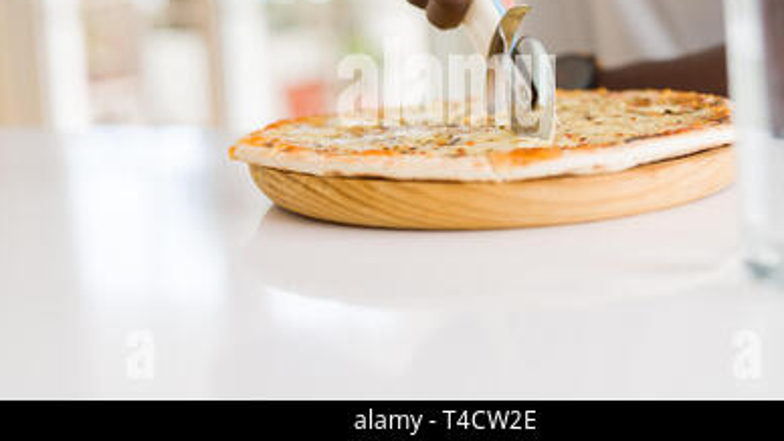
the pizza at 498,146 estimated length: 0.285m
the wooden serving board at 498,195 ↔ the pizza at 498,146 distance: 0.067m
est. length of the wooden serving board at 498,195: 0.244m
